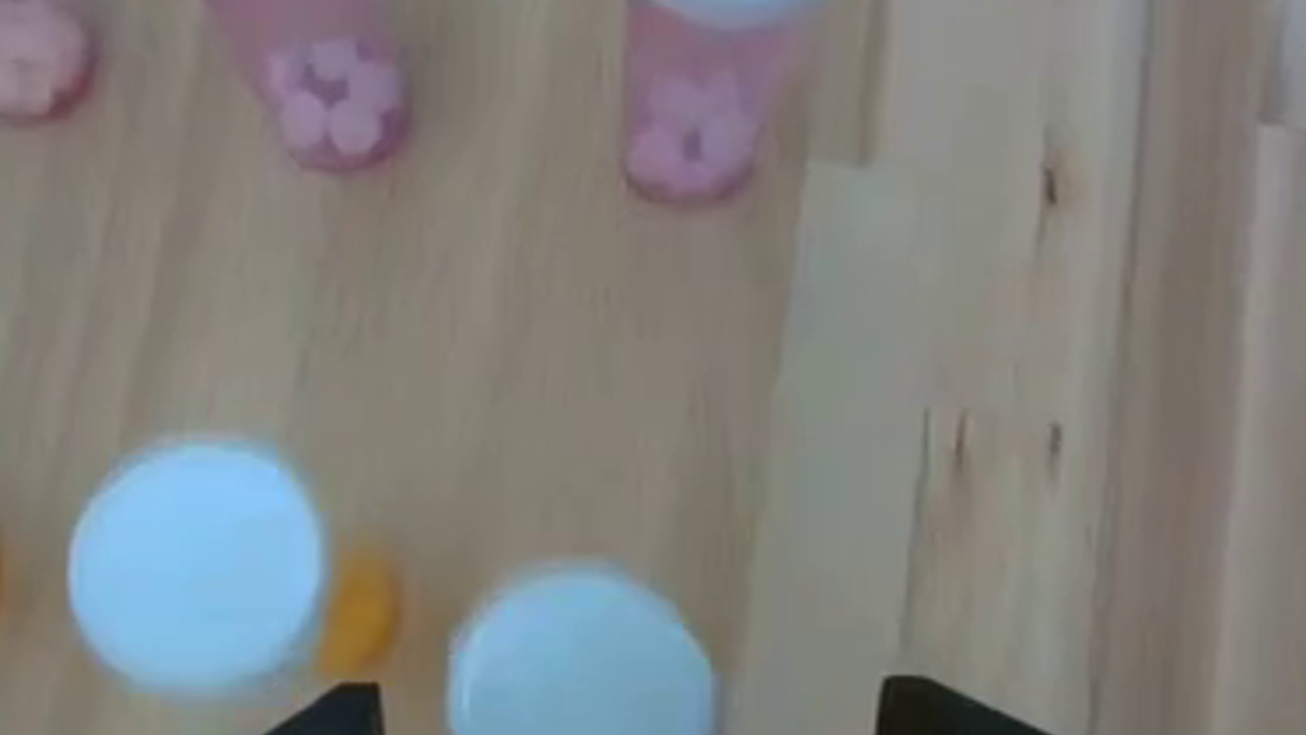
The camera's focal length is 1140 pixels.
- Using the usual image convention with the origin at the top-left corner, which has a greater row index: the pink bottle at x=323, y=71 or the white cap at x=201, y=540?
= the white cap
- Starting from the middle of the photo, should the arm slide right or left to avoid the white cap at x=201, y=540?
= right
